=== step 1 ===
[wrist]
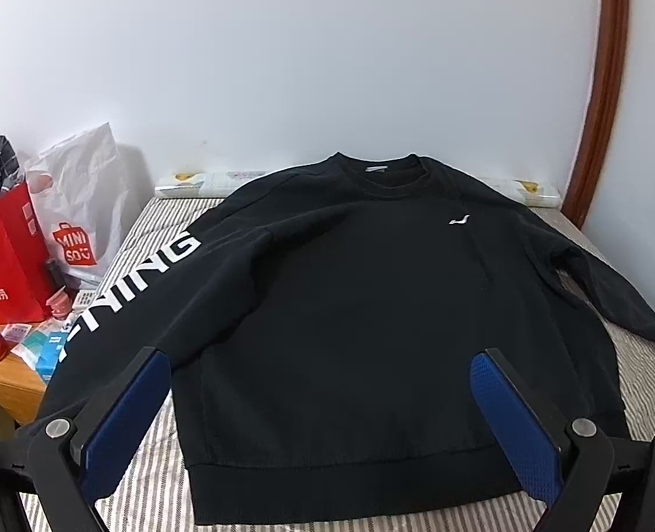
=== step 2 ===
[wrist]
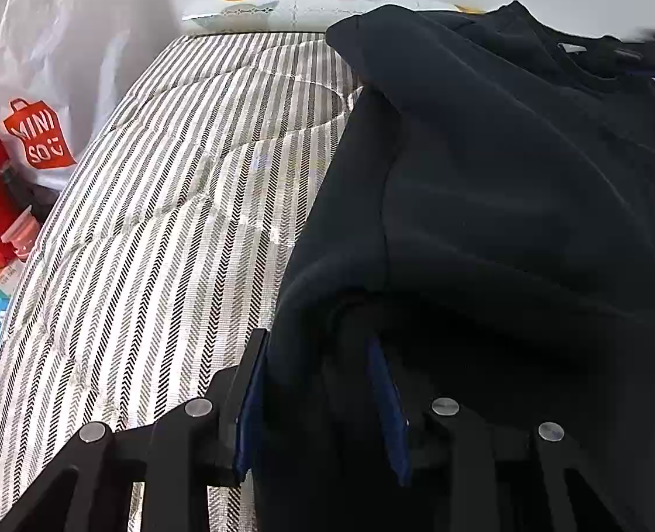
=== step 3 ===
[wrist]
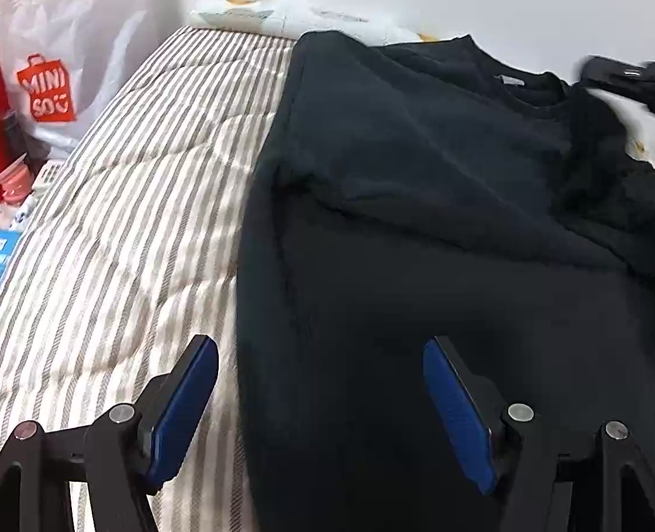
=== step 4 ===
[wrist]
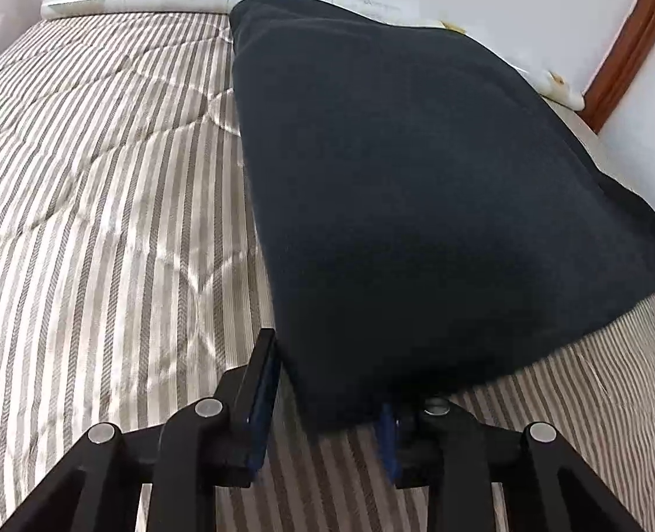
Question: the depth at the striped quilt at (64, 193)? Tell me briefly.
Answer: Approximately 14.9 cm.

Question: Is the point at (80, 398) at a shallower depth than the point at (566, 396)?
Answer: Yes

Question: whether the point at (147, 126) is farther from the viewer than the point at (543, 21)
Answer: No

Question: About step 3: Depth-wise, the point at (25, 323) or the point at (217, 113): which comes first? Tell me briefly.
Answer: The point at (25, 323), it seems.

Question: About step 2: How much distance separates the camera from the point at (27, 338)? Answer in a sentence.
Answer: The camera is 11.8 cm from the point at (27, 338).

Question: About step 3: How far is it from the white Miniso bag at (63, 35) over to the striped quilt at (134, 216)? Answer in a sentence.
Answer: My estimate is 28.4 cm.

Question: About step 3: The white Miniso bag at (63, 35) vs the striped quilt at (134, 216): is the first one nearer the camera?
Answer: No

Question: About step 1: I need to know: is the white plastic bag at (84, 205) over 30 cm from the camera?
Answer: Yes

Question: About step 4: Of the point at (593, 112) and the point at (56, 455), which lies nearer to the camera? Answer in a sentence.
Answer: The point at (56, 455) sits closer.

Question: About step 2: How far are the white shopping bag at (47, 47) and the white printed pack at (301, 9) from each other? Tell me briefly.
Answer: roughly 24.7 cm

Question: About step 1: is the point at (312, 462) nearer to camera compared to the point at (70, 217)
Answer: Yes

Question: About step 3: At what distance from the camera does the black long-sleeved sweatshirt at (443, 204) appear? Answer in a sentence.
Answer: The depth is 20.6 cm.

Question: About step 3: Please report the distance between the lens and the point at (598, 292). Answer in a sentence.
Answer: The point at (598, 292) sits about 22.4 cm away.

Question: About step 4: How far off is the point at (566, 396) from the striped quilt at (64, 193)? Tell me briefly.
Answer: Looks like 30.2 cm.

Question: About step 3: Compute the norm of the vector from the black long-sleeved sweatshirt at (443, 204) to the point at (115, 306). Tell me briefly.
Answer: About 18.7 cm.

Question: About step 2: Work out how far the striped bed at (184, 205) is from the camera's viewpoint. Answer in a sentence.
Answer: Its depth is about 16.6 cm.

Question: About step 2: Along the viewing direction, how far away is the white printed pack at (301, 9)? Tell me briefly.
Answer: Around 27.1 cm.

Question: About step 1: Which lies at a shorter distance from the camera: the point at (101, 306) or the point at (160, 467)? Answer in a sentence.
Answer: The nearer one is the point at (160, 467).

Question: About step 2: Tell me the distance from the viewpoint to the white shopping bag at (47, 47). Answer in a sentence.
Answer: The camera is 20.5 cm from the white shopping bag at (47, 47).

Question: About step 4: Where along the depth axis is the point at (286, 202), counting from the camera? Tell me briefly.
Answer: Maybe 13.3 cm.

